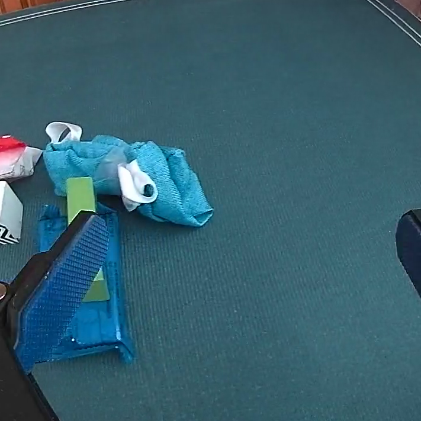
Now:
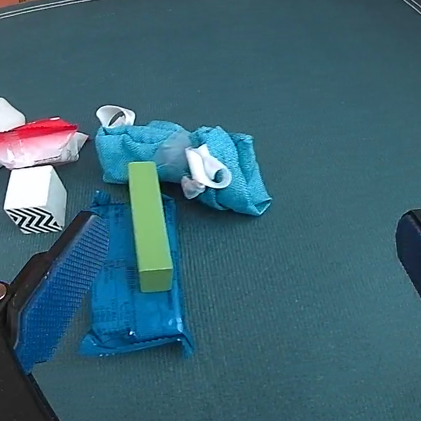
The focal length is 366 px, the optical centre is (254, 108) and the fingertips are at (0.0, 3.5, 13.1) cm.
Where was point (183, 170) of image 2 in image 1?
[118, 185]
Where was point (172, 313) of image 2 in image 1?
[110, 322]
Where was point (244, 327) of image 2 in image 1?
[183, 336]
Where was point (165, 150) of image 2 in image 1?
[106, 164]
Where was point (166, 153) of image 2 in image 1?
[107, 167]
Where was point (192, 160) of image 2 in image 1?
[122, 176]
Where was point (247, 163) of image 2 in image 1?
[179, 176]
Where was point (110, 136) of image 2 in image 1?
[57, 152]
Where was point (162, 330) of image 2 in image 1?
[101, 338]
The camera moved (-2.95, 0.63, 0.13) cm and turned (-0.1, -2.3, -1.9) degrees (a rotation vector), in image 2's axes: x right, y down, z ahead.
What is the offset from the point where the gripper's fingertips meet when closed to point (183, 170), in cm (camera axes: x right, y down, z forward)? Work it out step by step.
In image 1: (118, 185)
Lens distortion: too large to triangulate
Depth by eye ≈ 20.1 cm
Right of the camera = (x - centre x) * depth / focal length = (183 - 254) * 20.1 / 366 = -3.9 cm
Down from the camera = (y - centre y) * depth / focal length = (170 - 108) * 20.1 / 366 = 3.4 cm
From the fingertips = (right, down, depth) - fingertips = (-3.9, 3.4, 20.1) - (0.0, 3.5, 13.1) = (-3.9, -0.1, 7.0) cm
Between the fingers? no
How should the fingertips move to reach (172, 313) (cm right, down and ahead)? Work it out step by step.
In image 1: (110, 322)
Lens distortion: too large to triangulate
Depth by eye ≈ 15.0 cm
Right of the camera ≈ -3.9 cm
Down from the camera ≈ 9.6 cm
From the fingertips = (right, down, depth) - fingertips = (-3.9, 9.6, 15.0) - (0.0, 3.5, 13.1) = (-3.9, 6.1, 1.9) cm
Between the fingers? no
